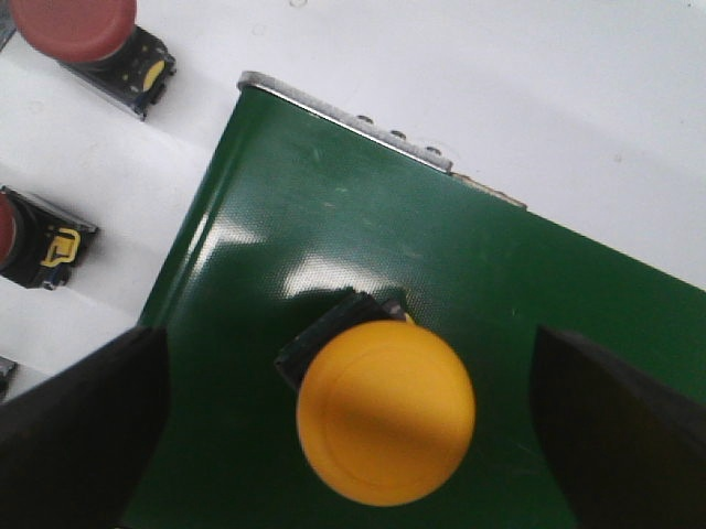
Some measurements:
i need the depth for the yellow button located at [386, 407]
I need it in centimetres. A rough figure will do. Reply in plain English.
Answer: I'd estimate 11cm.
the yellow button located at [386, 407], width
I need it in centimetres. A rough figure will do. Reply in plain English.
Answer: About 4cm.
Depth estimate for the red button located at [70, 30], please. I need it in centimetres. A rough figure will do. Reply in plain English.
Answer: Roughly 17cm from the viewpoint.
